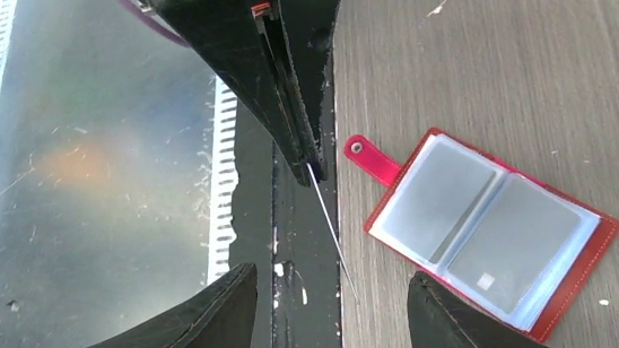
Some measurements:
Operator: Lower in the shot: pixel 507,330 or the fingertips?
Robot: Pixel 507,330 is lower in the shot.
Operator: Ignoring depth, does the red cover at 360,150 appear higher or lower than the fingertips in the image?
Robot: In the image, the red cover at 360,150 appears higher than the fingertips.
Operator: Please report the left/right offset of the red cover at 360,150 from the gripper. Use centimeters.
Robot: 2.0 centimeters right, more or less.
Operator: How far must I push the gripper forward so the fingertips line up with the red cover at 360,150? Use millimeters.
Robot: About 191 millimeters.
